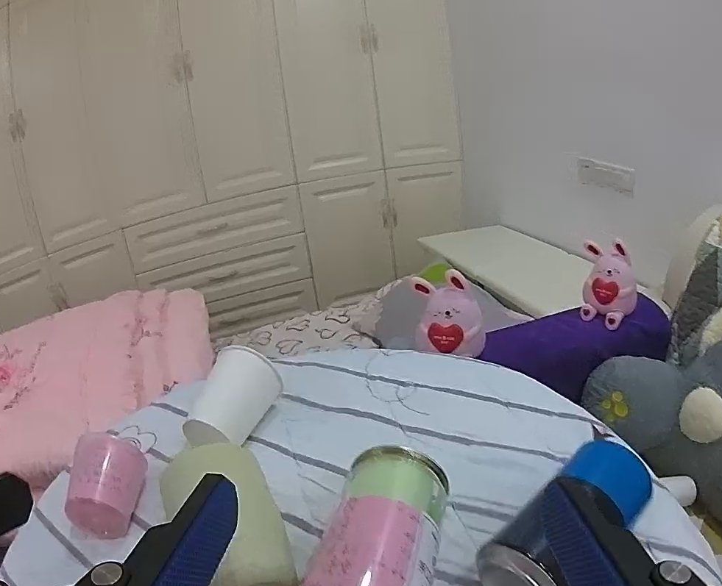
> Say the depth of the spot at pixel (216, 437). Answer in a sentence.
The camera is separated from the spot at pixel (216, 437) by 353 mm.
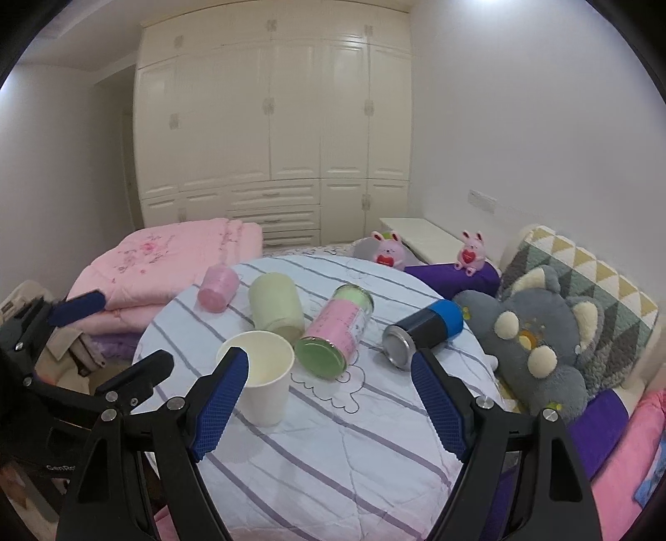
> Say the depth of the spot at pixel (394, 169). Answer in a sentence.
The camera is separated from the spot at pixel (394, 169) by 2013 mm.
